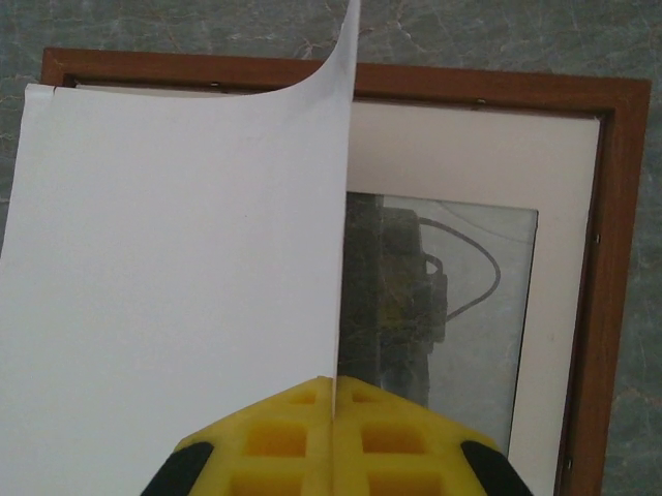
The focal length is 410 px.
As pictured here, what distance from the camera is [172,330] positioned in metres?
0.222

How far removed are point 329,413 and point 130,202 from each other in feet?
0.681

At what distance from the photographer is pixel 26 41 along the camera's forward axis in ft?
0.850

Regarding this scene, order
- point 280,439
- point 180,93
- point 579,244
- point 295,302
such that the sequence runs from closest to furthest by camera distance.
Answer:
point 280,439
point 295,302
point 579,244
point 180,93

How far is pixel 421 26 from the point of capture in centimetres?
22.8

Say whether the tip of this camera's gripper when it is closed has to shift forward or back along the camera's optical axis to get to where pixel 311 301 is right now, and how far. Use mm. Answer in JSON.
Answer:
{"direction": "forward", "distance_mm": 94}

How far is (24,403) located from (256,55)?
25.3cm

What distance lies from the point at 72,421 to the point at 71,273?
0.086m

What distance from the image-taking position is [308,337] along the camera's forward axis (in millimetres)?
188

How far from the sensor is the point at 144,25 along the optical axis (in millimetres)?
249

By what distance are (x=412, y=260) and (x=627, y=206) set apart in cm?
11.1

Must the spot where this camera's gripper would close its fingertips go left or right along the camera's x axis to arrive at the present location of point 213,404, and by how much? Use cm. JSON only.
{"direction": "left", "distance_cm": 6.4}

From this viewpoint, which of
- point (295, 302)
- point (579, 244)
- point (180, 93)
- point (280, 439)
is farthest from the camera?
point (180, 93)

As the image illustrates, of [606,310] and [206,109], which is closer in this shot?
[606,310]

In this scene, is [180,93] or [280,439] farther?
[180,93]

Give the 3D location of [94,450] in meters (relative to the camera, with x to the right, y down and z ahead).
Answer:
(-0.137, 0.117, 0.228)

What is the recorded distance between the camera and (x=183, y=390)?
21.6cm

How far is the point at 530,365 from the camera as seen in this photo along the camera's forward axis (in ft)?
0.724

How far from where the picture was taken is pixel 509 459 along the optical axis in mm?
223

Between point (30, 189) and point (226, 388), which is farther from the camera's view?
point (30, 189)

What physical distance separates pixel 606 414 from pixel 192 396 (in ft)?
0.706

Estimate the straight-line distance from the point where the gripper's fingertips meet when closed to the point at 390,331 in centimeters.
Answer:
14.1

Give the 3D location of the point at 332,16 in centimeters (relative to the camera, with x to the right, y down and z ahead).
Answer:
(-0.2, -13.3, 23.4)

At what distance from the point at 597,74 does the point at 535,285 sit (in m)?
0.119

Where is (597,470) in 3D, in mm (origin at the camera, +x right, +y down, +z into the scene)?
(136, 117, 208)

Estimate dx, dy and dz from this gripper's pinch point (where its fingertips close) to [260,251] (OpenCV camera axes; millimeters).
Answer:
(-39, -32, 115)

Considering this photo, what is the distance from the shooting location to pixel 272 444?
7.2 cm
